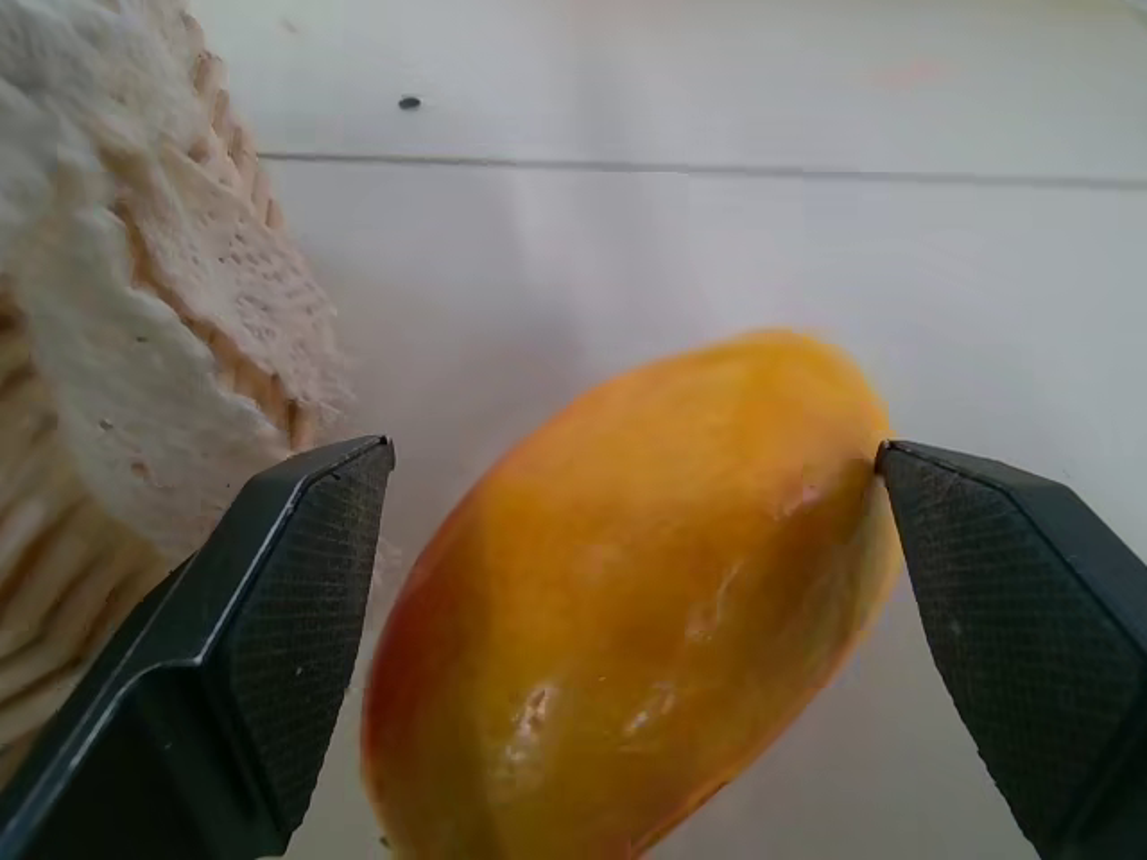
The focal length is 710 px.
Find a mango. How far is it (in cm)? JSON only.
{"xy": [667, 568], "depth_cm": 8.2}
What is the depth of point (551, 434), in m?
0.105
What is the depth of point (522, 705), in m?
0.075
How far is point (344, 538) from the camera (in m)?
0.077
